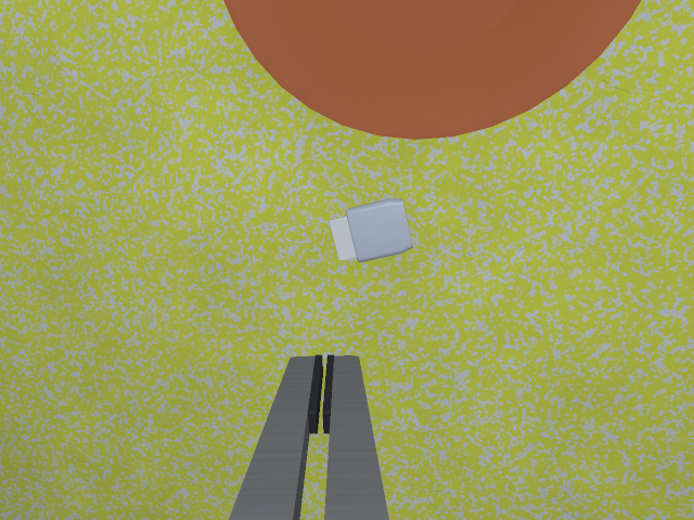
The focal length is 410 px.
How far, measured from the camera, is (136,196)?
0.221 m

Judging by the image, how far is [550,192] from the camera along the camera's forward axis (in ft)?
0.634

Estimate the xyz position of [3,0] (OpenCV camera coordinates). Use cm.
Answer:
(-17.5, -13.2, 21.1)

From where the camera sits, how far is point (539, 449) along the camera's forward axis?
0.216 metres

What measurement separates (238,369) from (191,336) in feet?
0.105

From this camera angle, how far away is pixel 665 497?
21.2cm

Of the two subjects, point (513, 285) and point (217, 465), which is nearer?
point (513, 285)

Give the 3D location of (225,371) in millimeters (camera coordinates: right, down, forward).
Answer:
(-68, 62, 232)

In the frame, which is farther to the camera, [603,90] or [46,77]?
[46,77]

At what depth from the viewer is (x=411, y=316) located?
21.3 centimetres

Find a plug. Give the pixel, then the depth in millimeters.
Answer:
[372, 231], 195 millimeters

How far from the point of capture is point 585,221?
7.62 inches

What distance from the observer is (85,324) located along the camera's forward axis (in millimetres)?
239

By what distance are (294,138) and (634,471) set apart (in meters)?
0.241

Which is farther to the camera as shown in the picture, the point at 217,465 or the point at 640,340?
the point at 217,465

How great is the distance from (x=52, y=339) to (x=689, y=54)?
352 millimetres

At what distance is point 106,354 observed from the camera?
0.789ft

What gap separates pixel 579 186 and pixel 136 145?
0.220 meters
